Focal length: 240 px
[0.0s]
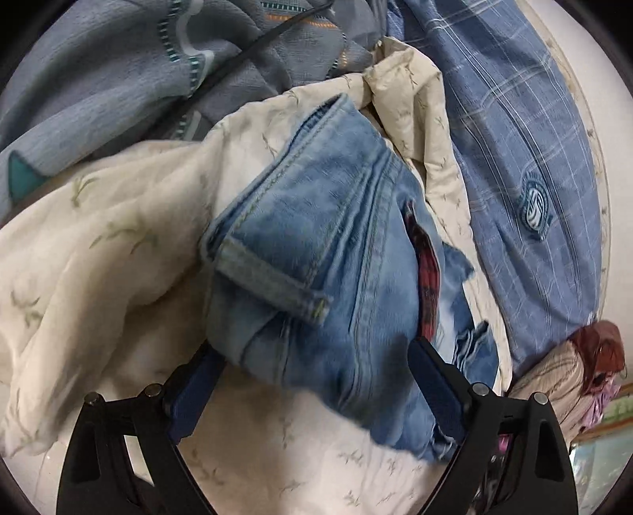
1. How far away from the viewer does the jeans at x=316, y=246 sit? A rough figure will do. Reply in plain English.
It's 113 mm away.
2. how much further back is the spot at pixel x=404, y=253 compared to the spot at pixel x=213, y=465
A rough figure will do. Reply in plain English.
About 55 mm.
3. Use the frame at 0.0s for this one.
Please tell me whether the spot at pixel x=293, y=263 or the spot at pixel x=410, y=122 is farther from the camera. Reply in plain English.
the spot at pixel x=410, y=122
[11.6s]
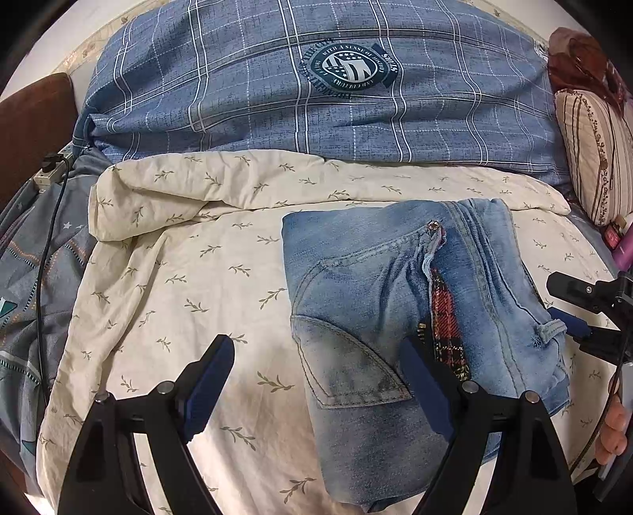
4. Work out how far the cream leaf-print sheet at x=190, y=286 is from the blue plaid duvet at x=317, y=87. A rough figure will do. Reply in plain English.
About 313 mm apart.
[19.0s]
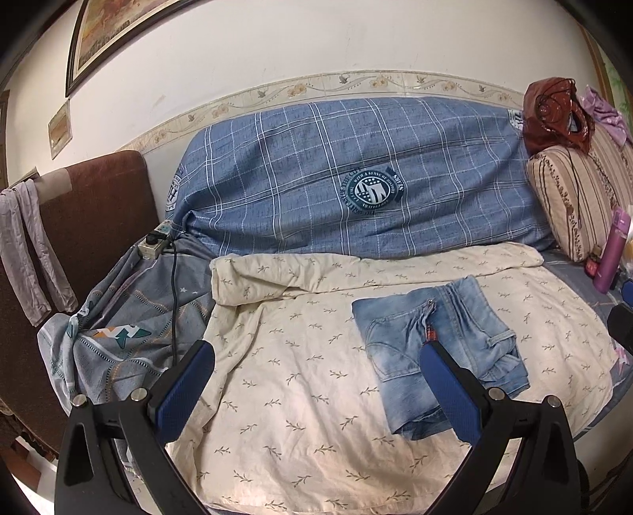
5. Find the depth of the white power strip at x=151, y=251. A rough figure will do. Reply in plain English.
That's 522 mm.
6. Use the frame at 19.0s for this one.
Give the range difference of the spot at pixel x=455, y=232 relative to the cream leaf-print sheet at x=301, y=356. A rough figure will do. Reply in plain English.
155 mm, approximately.
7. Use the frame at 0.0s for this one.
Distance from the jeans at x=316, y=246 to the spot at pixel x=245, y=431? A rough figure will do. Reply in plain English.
~103 mm
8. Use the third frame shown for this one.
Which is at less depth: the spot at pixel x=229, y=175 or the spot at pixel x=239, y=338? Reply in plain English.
The spot at pixel x=239, y=338 is in front.
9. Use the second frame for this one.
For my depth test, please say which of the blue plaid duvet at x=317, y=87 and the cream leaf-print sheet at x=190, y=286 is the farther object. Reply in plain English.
The more distant is the blue plaid duvet.
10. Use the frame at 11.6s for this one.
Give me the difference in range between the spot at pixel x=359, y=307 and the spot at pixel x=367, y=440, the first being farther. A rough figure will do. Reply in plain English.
That's about 39 mm.
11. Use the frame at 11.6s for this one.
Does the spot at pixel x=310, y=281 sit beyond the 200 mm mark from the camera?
no
